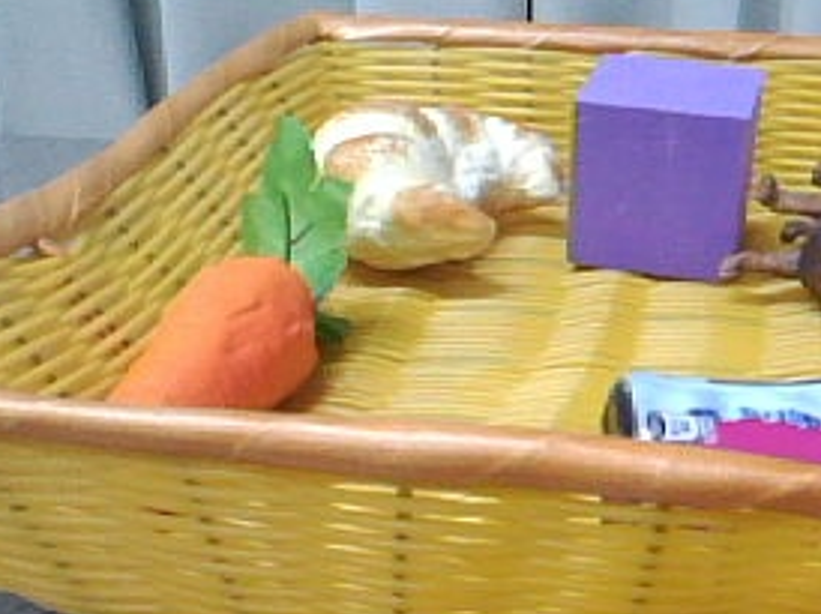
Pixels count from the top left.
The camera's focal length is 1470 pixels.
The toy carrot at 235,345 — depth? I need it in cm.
Around 38.1 cm.
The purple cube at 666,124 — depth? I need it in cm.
Around 49.0 cm.
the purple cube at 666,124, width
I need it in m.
My estimate is 0.061 m.
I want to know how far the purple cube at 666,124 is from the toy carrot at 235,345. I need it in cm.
About 18.2 cm.
